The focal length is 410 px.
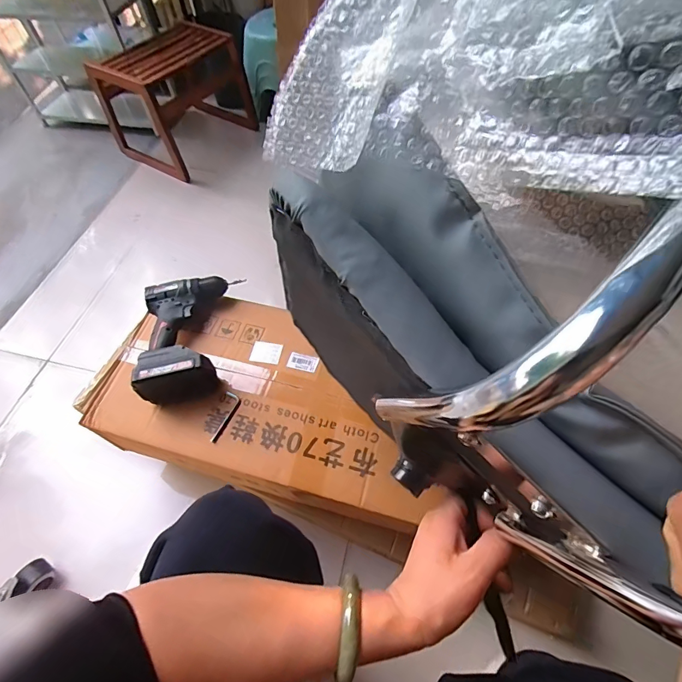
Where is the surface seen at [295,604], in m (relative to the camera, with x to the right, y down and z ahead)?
(-0.031, 0.182, 0.282)

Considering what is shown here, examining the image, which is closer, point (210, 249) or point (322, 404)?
point (322, 404)

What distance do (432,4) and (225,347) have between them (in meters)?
0.608

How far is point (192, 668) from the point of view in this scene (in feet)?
0.815

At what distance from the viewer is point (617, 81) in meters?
0.130

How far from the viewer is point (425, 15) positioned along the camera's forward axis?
0.605 ft

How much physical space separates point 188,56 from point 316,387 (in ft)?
4.386

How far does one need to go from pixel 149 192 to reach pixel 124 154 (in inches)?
7.82

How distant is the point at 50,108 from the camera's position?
1675mm

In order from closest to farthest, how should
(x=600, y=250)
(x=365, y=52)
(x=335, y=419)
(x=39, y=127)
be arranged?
(x=365, y=52) < (x=600, y=250) < (x=335, y=419) < (x=39, y=127)

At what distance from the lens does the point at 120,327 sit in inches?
47.30

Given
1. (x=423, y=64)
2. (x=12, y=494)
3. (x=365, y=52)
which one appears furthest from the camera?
(x=12, y=494)

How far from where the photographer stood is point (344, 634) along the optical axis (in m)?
0.275

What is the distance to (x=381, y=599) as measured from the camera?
29.6 centimetres

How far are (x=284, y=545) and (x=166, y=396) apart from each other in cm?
34.4

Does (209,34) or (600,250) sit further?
(209,34)

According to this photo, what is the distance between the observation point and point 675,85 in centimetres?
12.2

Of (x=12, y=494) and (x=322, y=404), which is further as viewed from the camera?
(x=12, y=494)

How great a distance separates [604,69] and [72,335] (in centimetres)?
124.8

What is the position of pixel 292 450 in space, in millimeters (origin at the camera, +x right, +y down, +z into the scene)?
(-74, 166, 615)

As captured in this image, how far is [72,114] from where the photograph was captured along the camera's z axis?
1834 millimetres

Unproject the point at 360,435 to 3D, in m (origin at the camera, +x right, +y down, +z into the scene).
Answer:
(0.029, 0.142, 0.614)

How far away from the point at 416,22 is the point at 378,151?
6.1cm
